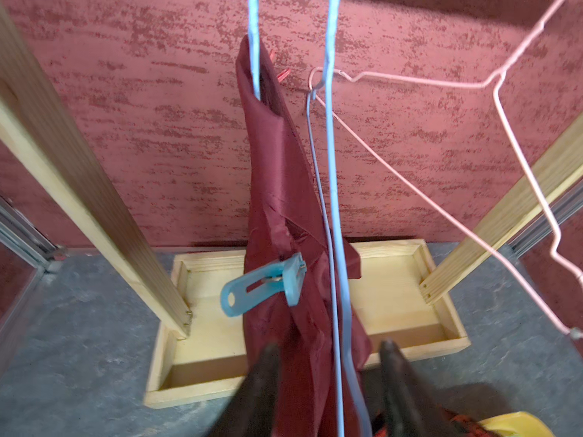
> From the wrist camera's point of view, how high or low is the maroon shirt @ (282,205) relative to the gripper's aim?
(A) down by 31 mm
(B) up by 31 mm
B
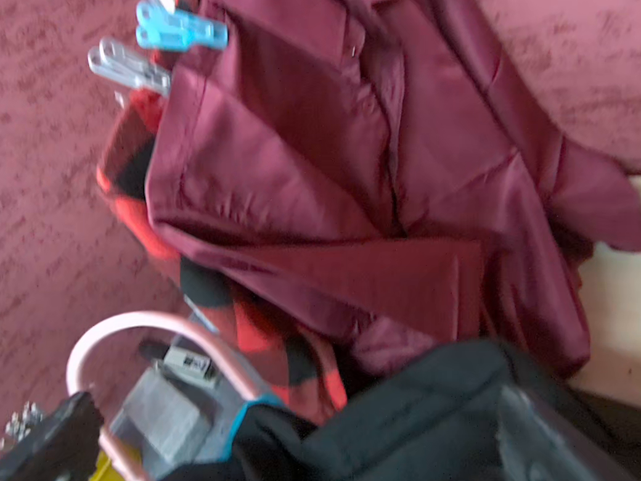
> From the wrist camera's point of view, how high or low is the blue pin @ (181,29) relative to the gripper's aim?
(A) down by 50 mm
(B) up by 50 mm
B
